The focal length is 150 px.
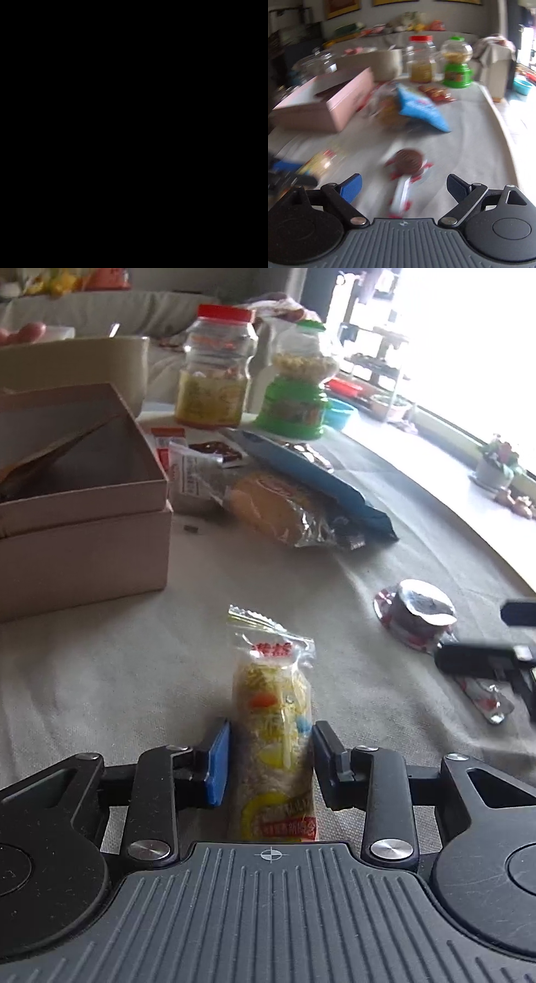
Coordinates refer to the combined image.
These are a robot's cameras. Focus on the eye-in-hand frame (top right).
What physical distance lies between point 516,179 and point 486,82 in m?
1.54

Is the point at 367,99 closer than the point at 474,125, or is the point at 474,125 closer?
the point at 474,125

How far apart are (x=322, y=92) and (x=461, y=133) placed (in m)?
0.43

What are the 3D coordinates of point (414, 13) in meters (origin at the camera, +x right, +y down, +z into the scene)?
(0.163, -1.640, 1.611)

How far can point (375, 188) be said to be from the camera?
0.575ft

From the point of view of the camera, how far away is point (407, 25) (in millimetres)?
1735

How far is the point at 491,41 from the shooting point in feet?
3.79

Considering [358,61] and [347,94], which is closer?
[347,94]

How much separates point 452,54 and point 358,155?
0.36 meters

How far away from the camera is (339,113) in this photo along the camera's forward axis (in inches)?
10.72

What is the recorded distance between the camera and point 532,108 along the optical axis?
1.40m

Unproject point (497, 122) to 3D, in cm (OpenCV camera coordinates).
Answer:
(18.2, -2.4, 25.3)

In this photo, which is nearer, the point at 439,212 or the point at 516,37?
the point at 439,212

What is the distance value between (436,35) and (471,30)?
1.806 feet

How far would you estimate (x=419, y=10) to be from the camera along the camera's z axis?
167.2cm

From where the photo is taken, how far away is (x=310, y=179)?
0.16 metres

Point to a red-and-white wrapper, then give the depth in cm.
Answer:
[407,165], 17.7 cm

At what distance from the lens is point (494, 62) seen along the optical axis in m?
1.21
